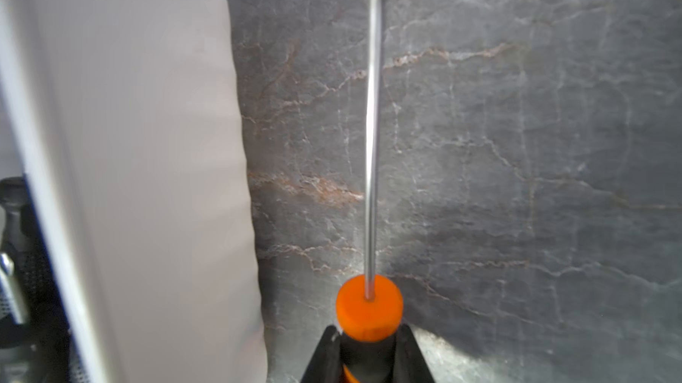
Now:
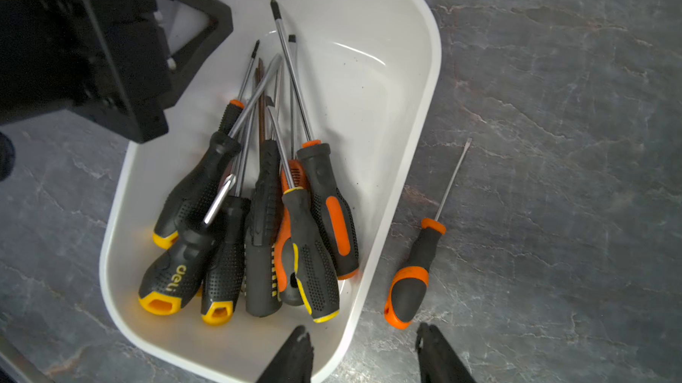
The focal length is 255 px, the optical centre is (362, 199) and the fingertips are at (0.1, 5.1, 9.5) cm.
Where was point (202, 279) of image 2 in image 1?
[68, 381]
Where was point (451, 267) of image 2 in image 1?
[420, 310]
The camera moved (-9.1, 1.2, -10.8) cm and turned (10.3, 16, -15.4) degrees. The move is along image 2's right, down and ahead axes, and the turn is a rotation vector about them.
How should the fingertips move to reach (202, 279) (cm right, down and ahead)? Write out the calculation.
In image 1: (68, 381)
Lens distortion: small
With the camera's turn undone = (68, 381) rotated by (-10.3, -16, 15.4) degrees = (-403, 442)
Disparity in x = -403 - 202 = -605 px
Pixels from centre = -403 - 362 = -765 px
Depth = (focal length * move right - pixels from centre * move ahead) / disparity = (255 * (-9.1) - (-765) * (-10.8)) / (-605) = (-2320.5 - 8262) / (-605) = -10582.5 / (-605) = 17.5 cm
Right of the camera ~ -11.0 cm
Down from the camera ~ 5.2 cm
From the fingertips = (right, down, depth) - fingertips = (-11.0, 5.2, 17.5) - (0.1, 5.1, 9.5) = (-11.1, 0.1, 8.0) cm
Between the fingers? no
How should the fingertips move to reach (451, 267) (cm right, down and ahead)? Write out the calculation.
In image 1: (420, 310)
Lens distortion: small
With the camera's turn undone = (420, 310) rotated by (-10.3, -16, 15.4) degrees = (310, 371)
Disparity in x = 310 - 451 = -141 px
Pixels from centre = 310 - 362 = -52 px
Depth = (focal length * move right - pixels from centre * move ahead) / disparity = (255 * (-9.1) - (-52) * (-10.8)) / (-141) = (-2320.5 - 561.6) / (-141) = -2882.1 / (-141) = 20.4 cm
Right of the camera ~ 7.1 cm
Down from the camera ~ 5.1 cm
From the fingertips = (right, down, depth) - fingertips = (7.1, 5.1, 20.4) - (0.1, 5.1, 9.5) = (7.0, 0.0, 10.9) cm
Between the fingers? no
